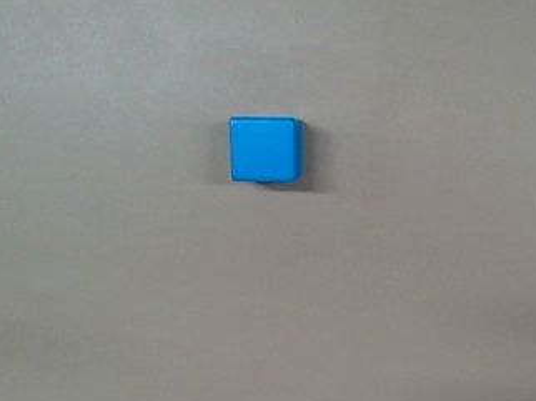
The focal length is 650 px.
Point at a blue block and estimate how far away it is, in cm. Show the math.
Position in the image: (265, 143)
Edge pixels: (230, 149), (302, 149)
Span in the image = 302 - 230 = 72 px
True span: about 5.6 cm
Depth = focal length * true span / span in the image = 650 * 5.6 / 72 = 50.6 cm
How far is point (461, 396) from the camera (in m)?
0.591
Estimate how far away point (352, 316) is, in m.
0.577
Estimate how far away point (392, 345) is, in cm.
58.2
